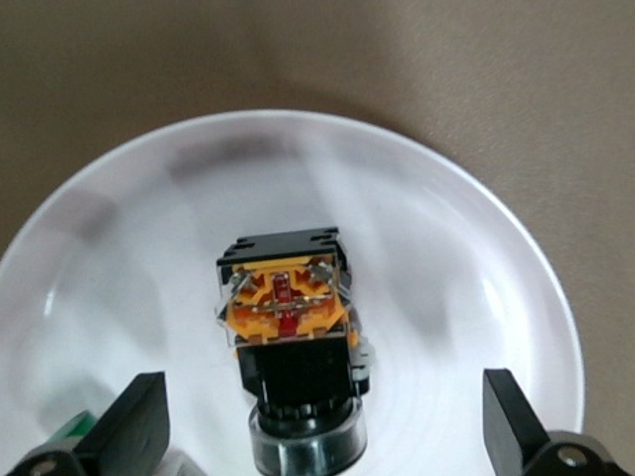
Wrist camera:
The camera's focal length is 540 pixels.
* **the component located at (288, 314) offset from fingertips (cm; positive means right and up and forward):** [-1, 3, -2]
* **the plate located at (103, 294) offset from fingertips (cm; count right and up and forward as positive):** [-7, 3, 0]
